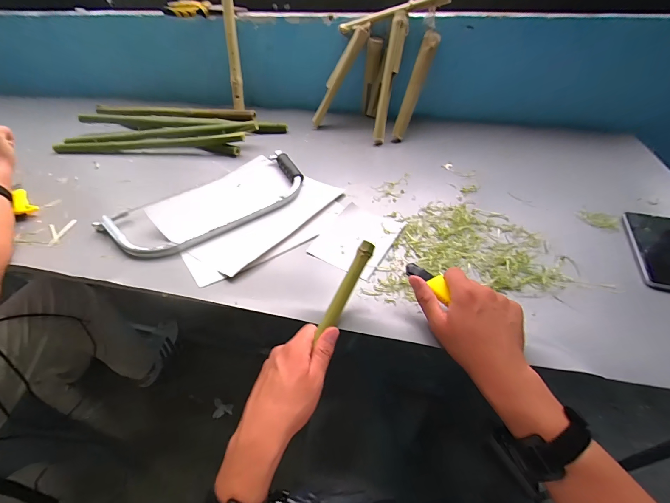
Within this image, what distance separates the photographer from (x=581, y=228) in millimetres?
592

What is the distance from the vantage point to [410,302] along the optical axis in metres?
0.44

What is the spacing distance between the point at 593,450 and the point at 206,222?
0.58 metres

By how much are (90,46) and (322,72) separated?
0.69 m

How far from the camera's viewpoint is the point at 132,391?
46.24 inches

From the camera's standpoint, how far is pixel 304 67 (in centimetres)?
82.5

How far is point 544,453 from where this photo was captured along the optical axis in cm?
28.9

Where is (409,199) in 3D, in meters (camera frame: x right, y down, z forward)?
(0.140, -0.098, 0.607)

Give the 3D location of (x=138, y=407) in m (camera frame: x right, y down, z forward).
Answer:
(-0.714, 0.566, 1.177)

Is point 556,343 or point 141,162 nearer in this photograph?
point 556,343

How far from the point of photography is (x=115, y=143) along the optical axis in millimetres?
784

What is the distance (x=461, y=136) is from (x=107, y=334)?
3.854 feet

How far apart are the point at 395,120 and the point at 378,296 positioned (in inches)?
19.79

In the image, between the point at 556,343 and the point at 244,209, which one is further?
the point at 244,209

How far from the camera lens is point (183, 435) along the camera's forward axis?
3.337 ft

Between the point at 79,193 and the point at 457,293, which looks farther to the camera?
the point at 79,193

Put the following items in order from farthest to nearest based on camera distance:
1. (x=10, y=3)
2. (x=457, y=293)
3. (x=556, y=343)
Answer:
(x=10, y=3), (x=556, y=343), (x=457, y=293)

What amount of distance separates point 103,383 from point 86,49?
106.9 cm

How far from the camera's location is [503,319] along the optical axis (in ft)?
1.14

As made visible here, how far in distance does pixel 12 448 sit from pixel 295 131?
3.161 ft

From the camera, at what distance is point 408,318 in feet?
1.36

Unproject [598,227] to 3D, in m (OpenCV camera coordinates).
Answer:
(0.446, -0.040, 0.550)

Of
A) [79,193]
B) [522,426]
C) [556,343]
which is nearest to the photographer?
[522,426]
